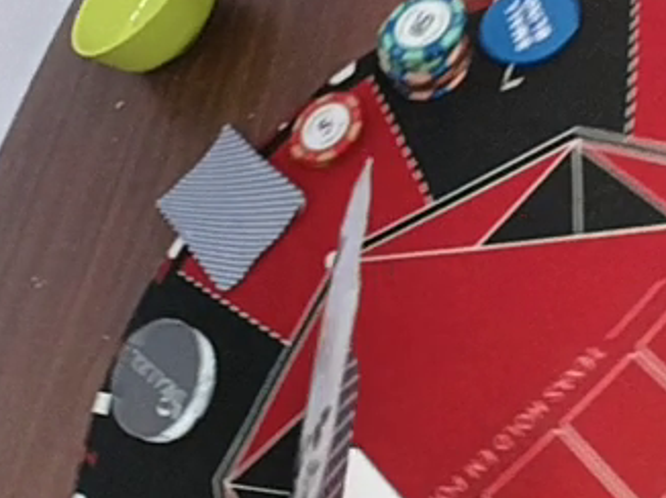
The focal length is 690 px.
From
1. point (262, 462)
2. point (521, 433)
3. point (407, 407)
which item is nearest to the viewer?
point (521, 433)

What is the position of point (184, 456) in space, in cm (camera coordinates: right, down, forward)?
(-6.7, 9.6, 30.1)

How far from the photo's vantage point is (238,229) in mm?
343

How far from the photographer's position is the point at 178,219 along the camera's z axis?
0.364 meters

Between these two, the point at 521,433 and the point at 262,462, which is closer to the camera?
the point at 521,433

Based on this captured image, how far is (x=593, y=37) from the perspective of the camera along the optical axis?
28.0cm

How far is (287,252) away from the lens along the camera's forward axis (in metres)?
0.322

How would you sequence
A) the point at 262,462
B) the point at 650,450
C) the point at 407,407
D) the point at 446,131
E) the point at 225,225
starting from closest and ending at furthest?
1. the point at 650,450
2. the point at 407,407
3. the point at 262,462
4. the point at 446,131
5. the point at 225,225

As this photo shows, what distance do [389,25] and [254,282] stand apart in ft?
0.446

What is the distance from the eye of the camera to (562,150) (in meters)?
0.268

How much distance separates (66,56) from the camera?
55.3cm

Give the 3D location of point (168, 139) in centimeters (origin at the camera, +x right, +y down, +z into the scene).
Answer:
(-10.2, -6.7, 41.4)

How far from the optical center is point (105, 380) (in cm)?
35.4

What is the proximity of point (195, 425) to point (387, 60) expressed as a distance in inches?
7.43

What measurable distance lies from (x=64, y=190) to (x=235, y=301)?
0.203 metres

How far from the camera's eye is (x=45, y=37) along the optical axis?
0.589m

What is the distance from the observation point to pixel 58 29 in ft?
1.935

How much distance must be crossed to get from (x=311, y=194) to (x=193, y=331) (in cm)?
8.7

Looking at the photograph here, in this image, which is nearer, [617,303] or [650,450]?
[650,450]

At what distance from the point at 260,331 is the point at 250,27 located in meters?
0.211

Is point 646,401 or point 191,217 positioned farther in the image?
point 191,217

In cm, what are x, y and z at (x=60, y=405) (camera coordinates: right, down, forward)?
(-15.4, 9.1, 36.5)
